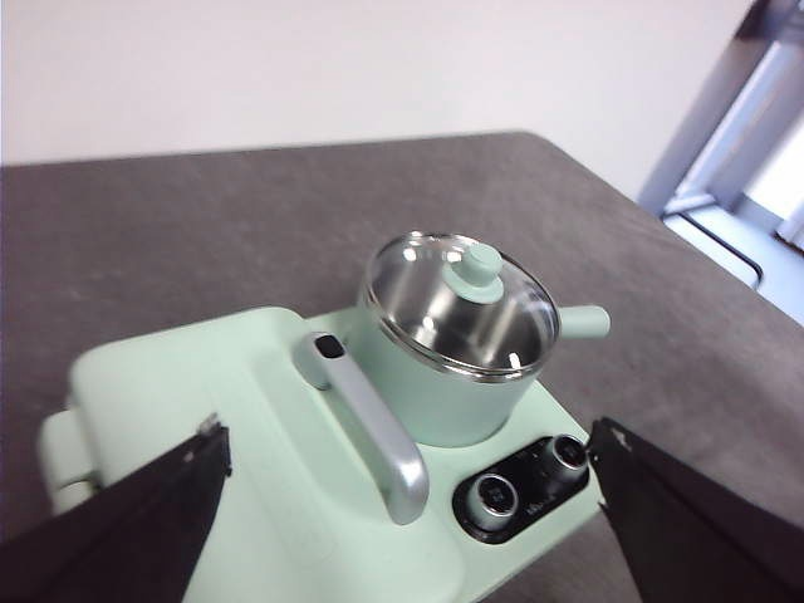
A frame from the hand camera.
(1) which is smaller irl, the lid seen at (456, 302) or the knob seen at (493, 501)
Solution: The knob
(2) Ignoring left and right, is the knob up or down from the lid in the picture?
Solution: Down
